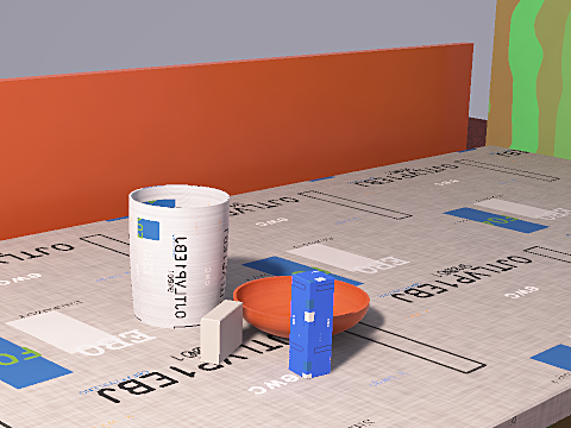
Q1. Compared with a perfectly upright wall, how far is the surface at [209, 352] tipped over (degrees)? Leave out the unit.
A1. 0

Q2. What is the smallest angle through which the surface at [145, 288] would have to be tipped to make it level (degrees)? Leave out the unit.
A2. 86

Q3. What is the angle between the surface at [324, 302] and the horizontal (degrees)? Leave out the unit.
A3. 90

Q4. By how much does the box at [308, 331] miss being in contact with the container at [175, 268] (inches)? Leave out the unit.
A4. 5.1

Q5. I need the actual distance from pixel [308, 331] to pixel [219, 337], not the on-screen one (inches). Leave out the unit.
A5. 3.3

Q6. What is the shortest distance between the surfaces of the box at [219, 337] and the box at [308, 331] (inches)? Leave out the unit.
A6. 2.3

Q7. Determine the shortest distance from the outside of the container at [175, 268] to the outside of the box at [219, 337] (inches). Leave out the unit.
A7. 1.7

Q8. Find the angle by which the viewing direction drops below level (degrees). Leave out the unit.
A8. 14

